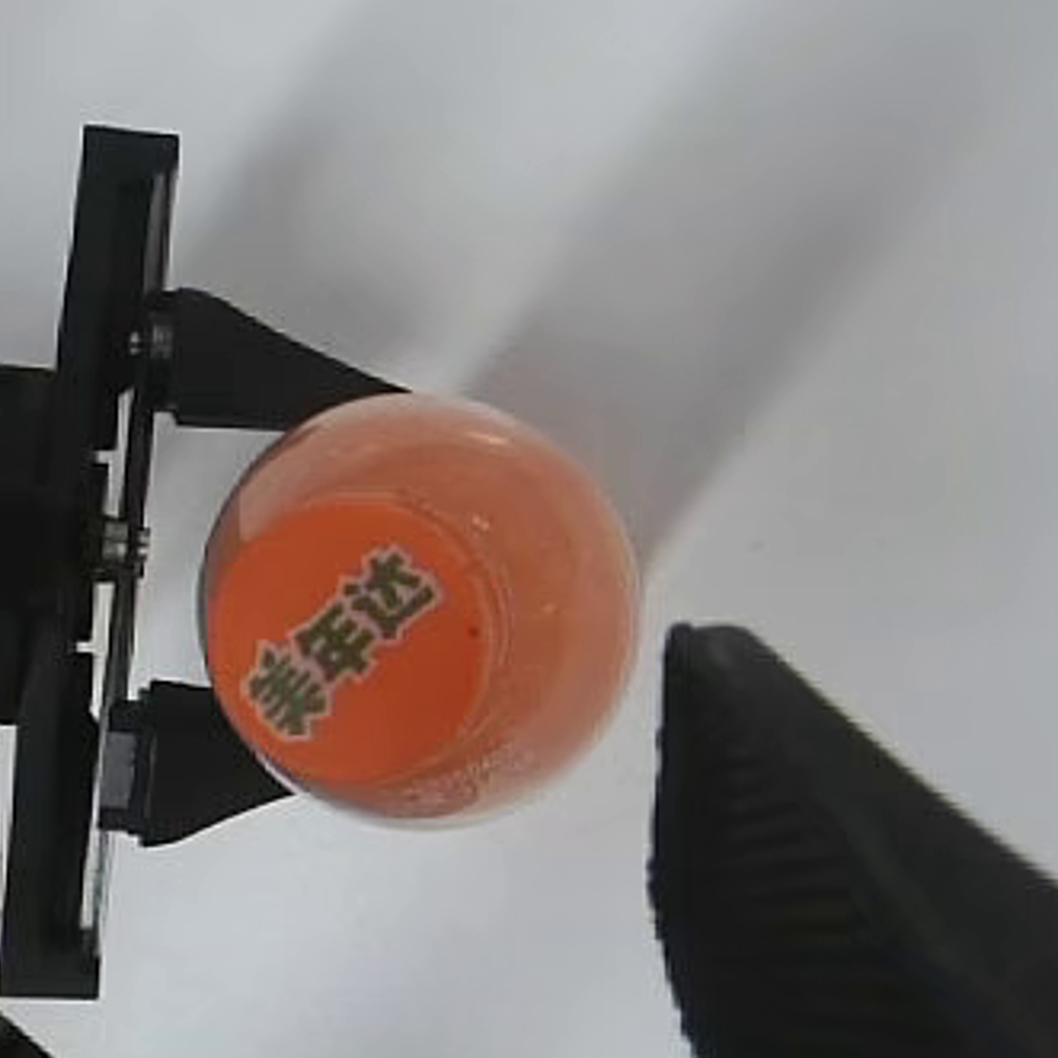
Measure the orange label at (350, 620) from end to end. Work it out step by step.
Physical span ≈ 2.9 cm
Edge pixels: (350, 500), (350, 781)
Apparent span = 781 - 500 = 281 px
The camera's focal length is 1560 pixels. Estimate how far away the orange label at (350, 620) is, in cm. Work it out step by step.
Depth = focal length * physical span / apparent span = 1560 * 2.9 / 281 = 16.1 cm
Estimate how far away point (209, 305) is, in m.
0.294
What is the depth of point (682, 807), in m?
0.111
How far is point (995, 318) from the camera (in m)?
0.387
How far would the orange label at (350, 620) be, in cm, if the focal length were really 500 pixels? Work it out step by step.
Depth = focal length * physical span / apparent span = 500 * 2.9 / 281 = 5.2 cm
